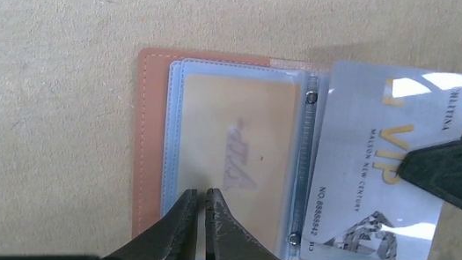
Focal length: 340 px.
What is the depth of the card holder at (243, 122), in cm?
16.0
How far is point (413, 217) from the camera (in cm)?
15.0
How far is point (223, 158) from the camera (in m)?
0.154
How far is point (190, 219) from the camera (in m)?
0.107
